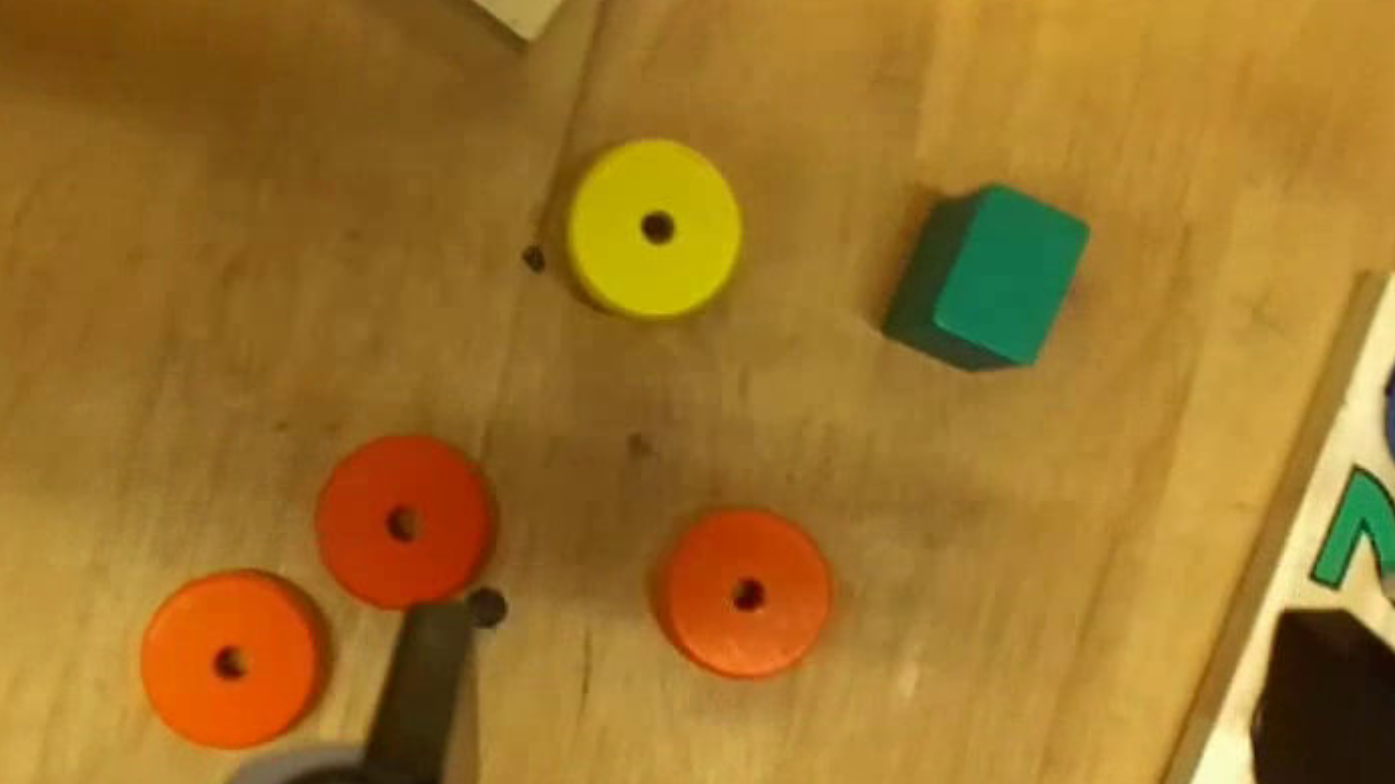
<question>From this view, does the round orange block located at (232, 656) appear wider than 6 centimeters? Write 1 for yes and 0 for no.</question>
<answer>0</answer>
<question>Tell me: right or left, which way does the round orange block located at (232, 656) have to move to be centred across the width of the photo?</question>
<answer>right</answer>
